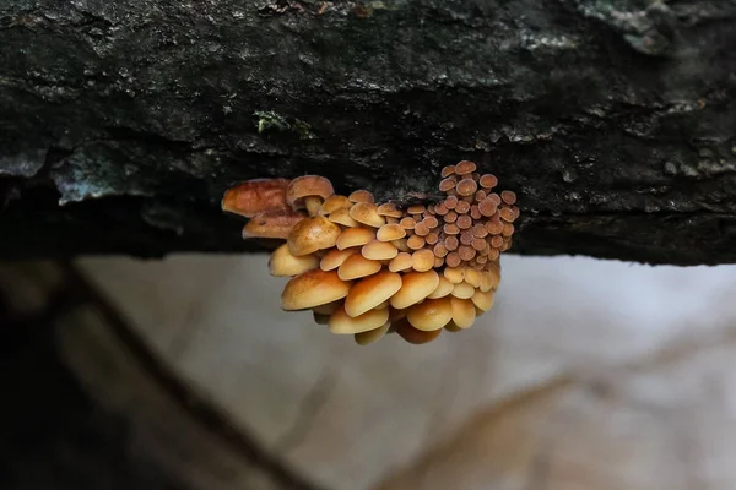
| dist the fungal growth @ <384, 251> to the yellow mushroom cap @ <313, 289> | 2.9 cm. |
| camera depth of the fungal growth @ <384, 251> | 39.5 cm. |
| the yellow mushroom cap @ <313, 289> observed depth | 40.2 cm. |
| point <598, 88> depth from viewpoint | 36.3 cm. |
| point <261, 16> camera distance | 38.3 cm. |
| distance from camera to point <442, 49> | 37.4 cm. |
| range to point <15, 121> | 44.3 cm. |
